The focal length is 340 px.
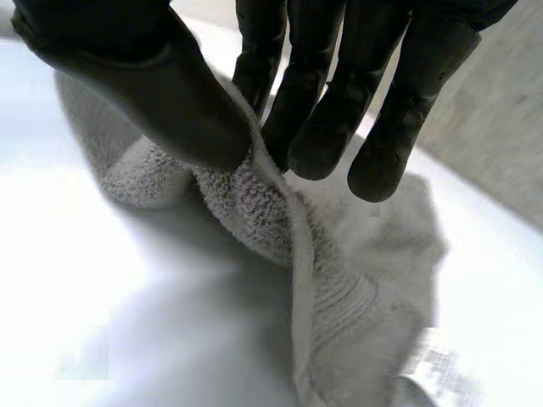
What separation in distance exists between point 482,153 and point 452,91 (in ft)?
0.391

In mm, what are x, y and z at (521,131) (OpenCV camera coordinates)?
(399, -109, 522)

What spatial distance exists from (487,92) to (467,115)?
0.144ft

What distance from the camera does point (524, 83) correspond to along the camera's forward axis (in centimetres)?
51.2

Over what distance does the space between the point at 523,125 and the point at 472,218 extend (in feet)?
0.645

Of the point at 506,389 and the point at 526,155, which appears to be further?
the point at 526,155

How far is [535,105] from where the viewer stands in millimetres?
506

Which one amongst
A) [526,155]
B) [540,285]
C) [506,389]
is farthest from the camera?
[526,155]

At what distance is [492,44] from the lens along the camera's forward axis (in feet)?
1.755

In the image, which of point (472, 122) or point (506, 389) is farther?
point (472, 122)

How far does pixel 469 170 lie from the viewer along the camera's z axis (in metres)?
0.581

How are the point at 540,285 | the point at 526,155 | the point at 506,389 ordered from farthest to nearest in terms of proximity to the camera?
1. the point at 526,155
2. the point at 540,285
3. the point at 506,389

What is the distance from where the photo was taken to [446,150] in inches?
23.75

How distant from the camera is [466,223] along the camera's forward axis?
432 mm

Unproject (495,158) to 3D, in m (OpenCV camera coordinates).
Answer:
(0.377, -0.070, 0.552)

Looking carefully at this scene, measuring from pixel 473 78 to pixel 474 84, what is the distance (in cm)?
1.1

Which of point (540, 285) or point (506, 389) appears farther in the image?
point (540, 285)

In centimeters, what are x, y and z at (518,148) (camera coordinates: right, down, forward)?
(39.9, -8.3, 52.8)

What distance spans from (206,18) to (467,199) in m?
0.714

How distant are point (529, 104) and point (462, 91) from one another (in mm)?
100

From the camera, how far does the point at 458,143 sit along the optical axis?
588 millimetres

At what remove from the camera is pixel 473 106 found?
564 millimetres

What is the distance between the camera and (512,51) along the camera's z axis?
1.700 ft
